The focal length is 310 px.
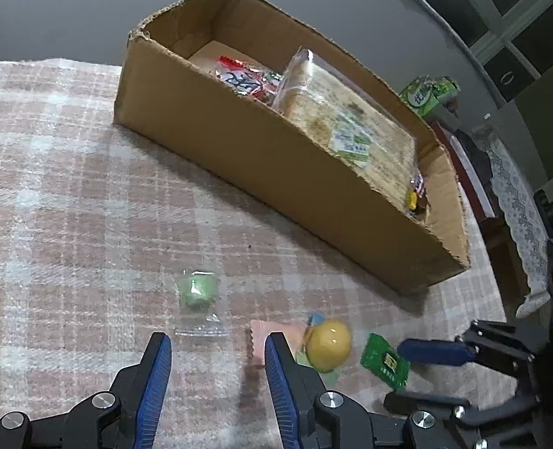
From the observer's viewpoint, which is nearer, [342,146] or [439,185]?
[342,146]

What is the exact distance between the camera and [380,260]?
204mm

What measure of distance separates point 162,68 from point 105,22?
1.750 ft

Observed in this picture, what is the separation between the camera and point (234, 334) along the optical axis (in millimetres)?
146

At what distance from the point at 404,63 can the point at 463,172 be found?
33.3 centimetres

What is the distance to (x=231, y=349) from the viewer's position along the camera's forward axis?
0.141 meters

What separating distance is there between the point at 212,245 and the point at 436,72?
37.20 inches

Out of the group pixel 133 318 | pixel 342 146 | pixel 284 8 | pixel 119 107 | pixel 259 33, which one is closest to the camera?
pixel 133 318

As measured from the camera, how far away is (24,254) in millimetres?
105

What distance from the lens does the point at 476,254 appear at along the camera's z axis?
384 mm

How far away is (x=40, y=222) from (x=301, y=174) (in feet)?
0.438

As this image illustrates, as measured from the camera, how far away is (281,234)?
19.2 cm

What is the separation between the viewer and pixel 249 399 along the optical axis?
133 millimetres

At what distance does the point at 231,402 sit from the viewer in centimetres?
12.8

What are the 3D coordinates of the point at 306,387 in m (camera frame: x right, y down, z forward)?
(0.010, 0.047, 0.082)

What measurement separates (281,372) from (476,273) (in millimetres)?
383

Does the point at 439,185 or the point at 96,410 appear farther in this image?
the point at 439,185

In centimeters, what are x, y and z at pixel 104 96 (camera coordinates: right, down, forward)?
(-10.6, -8.7, 16.9)

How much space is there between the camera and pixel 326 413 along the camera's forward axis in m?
0.070

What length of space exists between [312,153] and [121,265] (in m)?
0.105

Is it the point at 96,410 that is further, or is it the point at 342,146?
the point at 342,146

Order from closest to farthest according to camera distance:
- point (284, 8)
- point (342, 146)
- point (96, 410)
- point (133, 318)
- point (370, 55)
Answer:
1. point (96, 410)
2. point (133, 318)
3. point (342, 146)
4. point (284, 8)
5. point (370, 55)

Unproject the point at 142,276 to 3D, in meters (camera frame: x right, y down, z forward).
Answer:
(-0.061, 0.023, 0.134)
